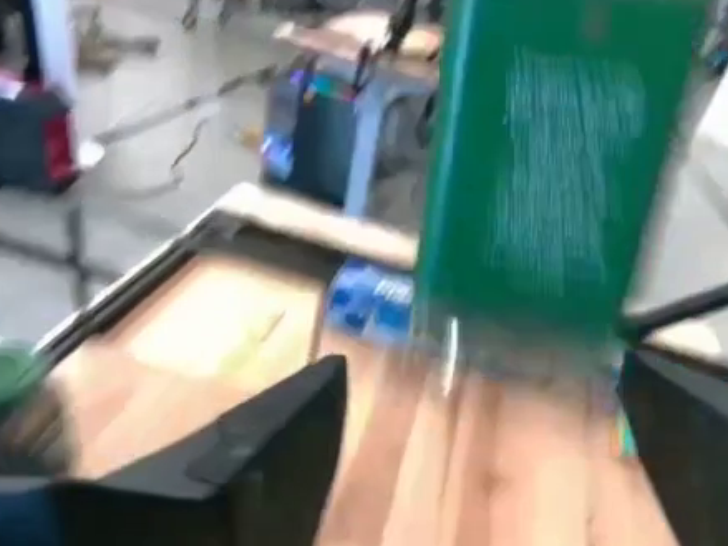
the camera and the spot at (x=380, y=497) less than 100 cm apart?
yep
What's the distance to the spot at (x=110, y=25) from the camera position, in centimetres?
450.4 cm
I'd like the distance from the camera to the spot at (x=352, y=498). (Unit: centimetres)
45.2 cm
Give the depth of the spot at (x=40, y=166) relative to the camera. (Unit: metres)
2.319 m
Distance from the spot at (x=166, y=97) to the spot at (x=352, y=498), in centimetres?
367.9 cm
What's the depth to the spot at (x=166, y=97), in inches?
143.7 in
